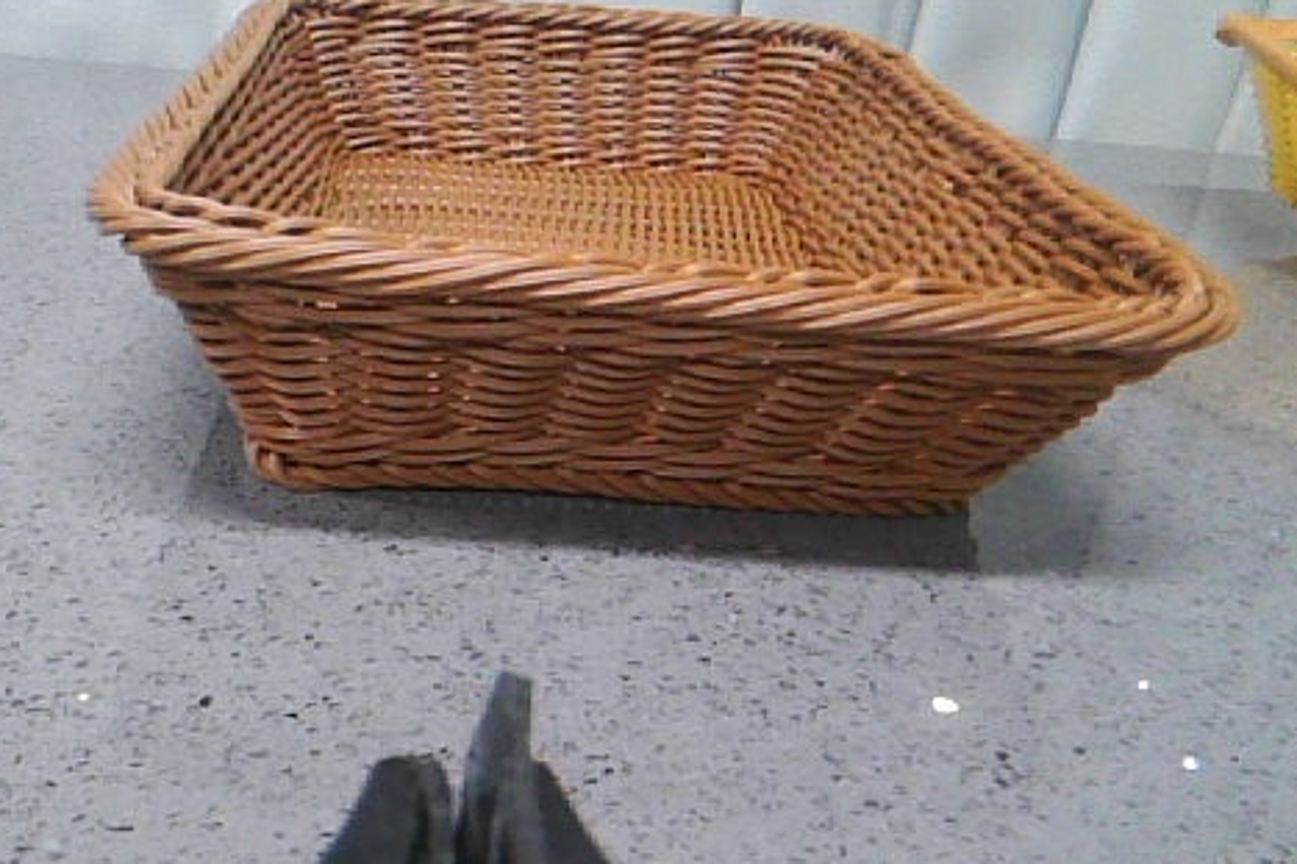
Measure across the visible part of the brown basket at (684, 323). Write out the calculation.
Physical size ~ 22.8 cm
Edge pixels: (113, 231), (1220, 280)
Apparent size = sqrt((1220 - 113)**2 + (280 - 231)**2) = 1108 px
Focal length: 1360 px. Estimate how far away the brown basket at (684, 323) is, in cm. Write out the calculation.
Distance from the camera = focal length * physical size / apparent size = 1360 * 22.8 / 1108 = 28.0 cm
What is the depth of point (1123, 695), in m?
0.267
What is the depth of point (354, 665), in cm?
25.4
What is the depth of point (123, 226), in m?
0.260
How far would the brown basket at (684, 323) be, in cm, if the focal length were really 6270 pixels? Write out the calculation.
Distance from the camera = focal length * physical size / apparent size = 6270 * 22.8 / 1108 = 129.0 cm
